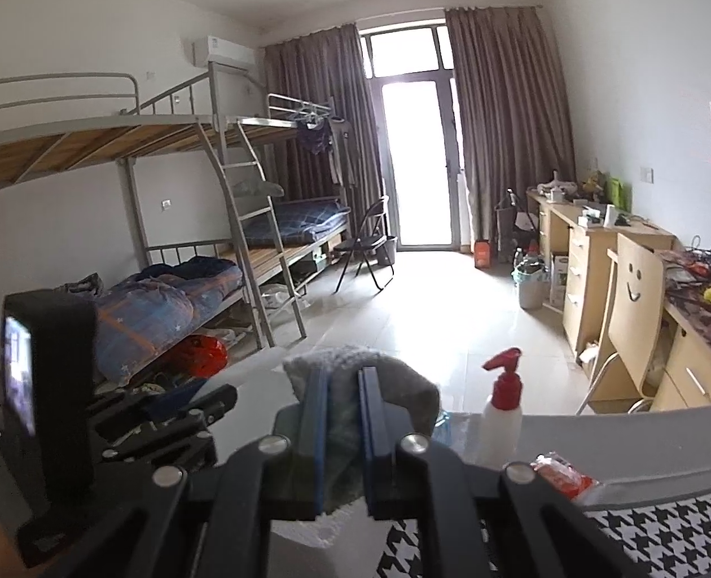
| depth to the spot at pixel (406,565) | 0.25 meters |
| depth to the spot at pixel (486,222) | 3.23 meters |
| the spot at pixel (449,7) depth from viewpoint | 2.58 meters |
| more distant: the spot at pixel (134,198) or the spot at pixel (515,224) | the spot at pixel (515,224) |
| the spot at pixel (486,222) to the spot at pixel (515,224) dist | 0.48 meters |
